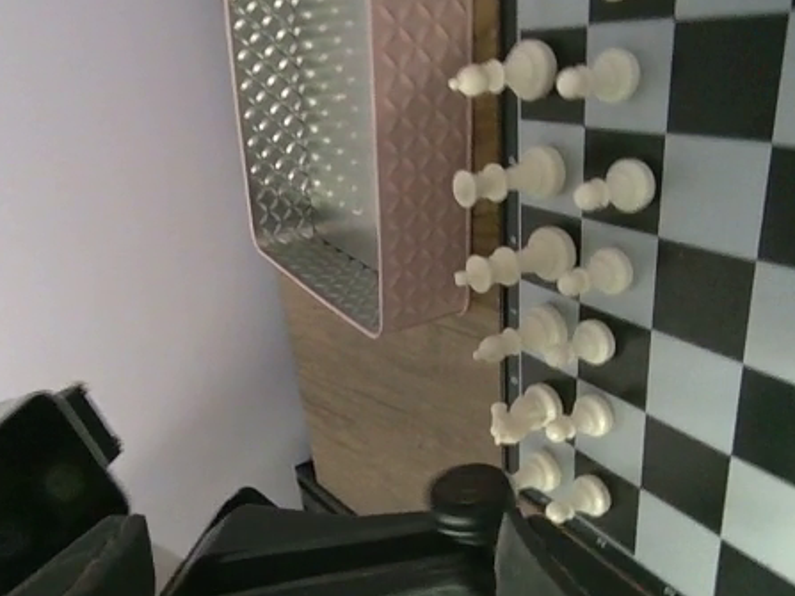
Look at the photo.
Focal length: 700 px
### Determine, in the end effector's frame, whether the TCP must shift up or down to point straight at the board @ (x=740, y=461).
Down.

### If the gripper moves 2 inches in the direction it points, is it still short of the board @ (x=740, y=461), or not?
Yes.

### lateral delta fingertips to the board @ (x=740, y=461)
Right 12.7 centimeters.

